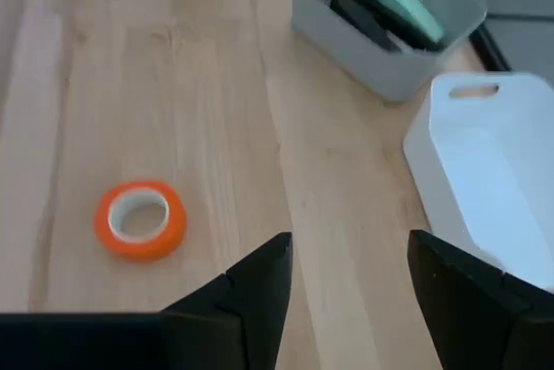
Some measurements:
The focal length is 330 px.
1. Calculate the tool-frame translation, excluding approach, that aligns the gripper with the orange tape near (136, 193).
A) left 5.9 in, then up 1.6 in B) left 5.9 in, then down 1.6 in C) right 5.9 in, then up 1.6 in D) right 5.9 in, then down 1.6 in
B) left 5.9 in, then down 1.6 in
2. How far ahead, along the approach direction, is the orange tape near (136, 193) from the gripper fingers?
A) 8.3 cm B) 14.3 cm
B) 14.3 cm
